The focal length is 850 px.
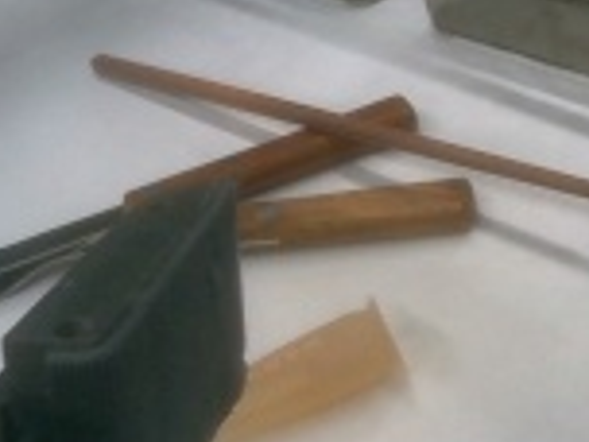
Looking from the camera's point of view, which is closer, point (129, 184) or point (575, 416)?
point (575, 416)

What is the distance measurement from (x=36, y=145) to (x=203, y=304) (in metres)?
0.280

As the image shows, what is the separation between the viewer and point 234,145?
308 millimetres

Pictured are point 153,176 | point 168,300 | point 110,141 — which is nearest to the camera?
point 168,300

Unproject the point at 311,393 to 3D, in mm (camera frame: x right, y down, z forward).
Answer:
(5, 42, 209)

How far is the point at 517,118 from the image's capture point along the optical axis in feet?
0.877

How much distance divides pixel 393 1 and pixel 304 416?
19.5 cm

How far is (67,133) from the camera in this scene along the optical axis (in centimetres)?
34.9

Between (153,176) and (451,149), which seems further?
(153,176)

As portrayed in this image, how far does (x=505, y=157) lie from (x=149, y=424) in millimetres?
201

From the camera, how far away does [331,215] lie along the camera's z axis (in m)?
0.247

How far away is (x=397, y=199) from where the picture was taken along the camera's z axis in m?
0.242

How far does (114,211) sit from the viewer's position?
285mm

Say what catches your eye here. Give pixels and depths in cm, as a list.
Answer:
- chopstick (354,126): 27.4 cm
- wooden handle (354,215): 24.4 cm
- spoon handle (315,366): 21.2 cm

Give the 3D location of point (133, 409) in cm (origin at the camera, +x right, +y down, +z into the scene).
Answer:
(-1.3, 1.5, 7.3)

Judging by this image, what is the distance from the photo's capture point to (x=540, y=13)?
0.263 m

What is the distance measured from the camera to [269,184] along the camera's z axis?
0.279 m

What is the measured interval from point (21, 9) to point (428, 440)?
34.4 cm
